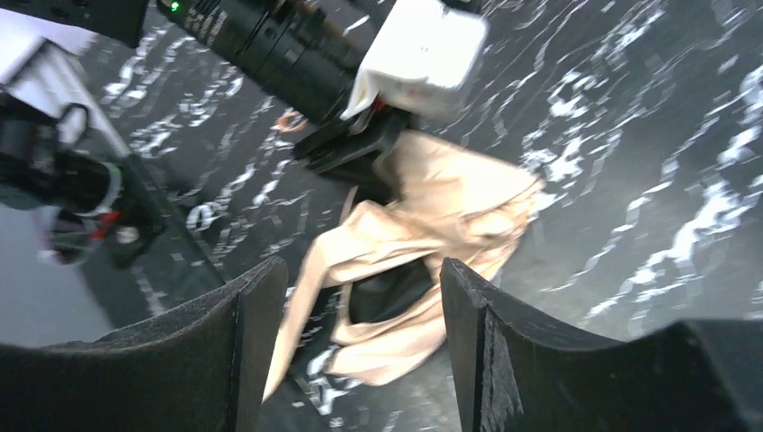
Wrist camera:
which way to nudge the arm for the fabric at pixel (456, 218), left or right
It's right for the fabric at pixel (456, 218).

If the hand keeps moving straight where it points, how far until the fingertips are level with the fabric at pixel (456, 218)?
8.8 cm ahead.

